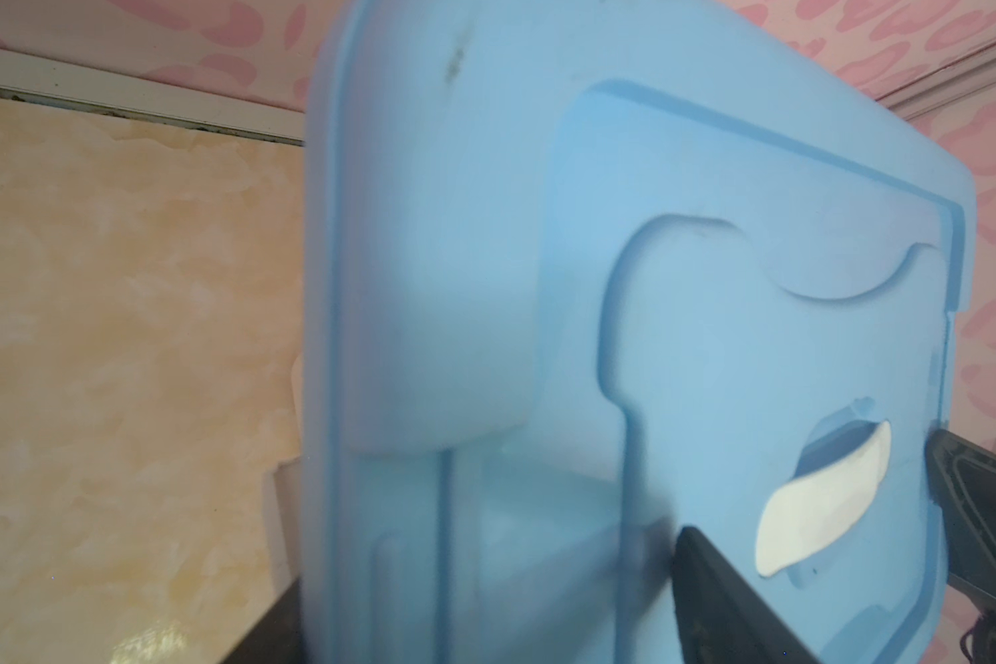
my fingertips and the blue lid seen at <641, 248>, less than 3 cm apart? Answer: No.
